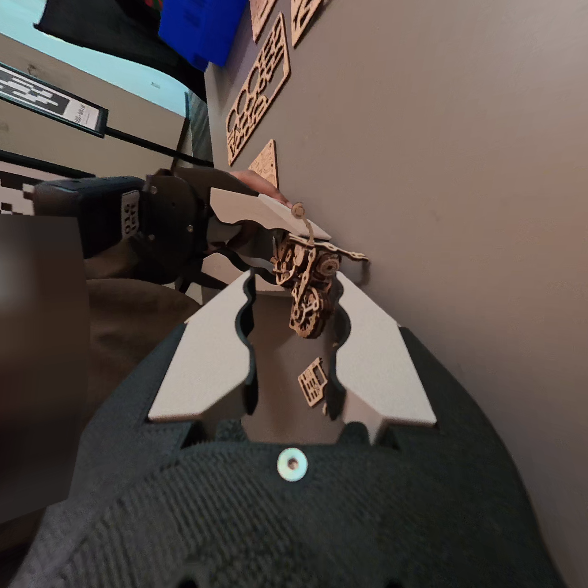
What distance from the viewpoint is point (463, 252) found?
5.26 inches

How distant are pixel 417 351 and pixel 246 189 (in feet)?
0.546

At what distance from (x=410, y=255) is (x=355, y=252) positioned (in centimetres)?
4.4

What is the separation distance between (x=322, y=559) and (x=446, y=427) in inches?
1.59

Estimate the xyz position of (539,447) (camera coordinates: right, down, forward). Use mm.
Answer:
(106, 67, 107)

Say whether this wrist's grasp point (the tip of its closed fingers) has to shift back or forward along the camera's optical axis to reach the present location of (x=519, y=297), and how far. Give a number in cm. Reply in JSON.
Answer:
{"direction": "back", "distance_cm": 3.8}

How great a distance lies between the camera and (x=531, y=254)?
0.368 ft

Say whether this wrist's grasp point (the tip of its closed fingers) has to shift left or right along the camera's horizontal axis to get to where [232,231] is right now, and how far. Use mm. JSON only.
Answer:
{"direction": "left", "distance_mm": 61}

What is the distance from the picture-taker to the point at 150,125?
3420 millimetres

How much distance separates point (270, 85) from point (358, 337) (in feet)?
1.173

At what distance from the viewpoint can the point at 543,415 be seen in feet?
0.350

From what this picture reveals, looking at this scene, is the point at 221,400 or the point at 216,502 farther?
the point at 221,400

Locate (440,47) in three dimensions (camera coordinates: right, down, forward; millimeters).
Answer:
(88, -148, 148)

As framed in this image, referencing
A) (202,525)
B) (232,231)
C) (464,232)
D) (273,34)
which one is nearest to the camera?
(202,525)

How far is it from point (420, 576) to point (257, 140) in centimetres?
39.3

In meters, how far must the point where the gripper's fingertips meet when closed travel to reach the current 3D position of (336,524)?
0.123

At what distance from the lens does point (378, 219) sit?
6.96 inches

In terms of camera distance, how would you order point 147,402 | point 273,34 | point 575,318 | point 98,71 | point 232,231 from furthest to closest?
point 98,71
point 273,34
point 232,231
point 575,318
point 147,402

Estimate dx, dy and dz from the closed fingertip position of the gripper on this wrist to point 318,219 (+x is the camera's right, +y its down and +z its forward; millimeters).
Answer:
(23, -54, 75)

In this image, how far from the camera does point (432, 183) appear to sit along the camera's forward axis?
0.148 meters

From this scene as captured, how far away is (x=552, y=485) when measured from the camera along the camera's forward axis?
10.4 centimetres

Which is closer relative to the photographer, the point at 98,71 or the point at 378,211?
the point at 378,211

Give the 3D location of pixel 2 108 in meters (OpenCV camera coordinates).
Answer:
(-3.121, -1.985, 2.645)

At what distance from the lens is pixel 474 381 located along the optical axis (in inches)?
5.00

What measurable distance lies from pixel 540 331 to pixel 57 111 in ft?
3.492

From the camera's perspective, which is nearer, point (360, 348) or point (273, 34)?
point (360, 348)

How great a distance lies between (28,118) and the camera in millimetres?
2728
